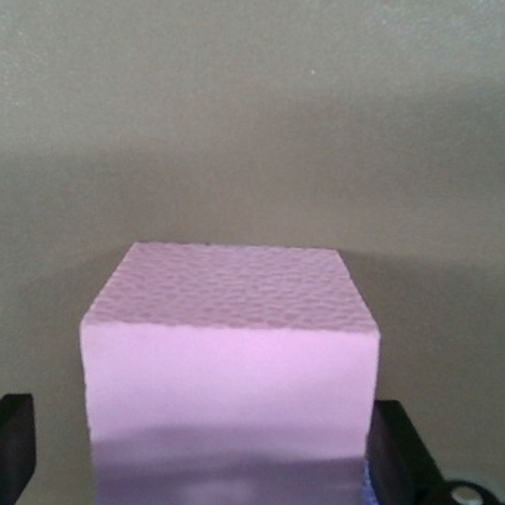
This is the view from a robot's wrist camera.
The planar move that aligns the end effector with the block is 0.9 centimetres right and 3.9 centimetres up.
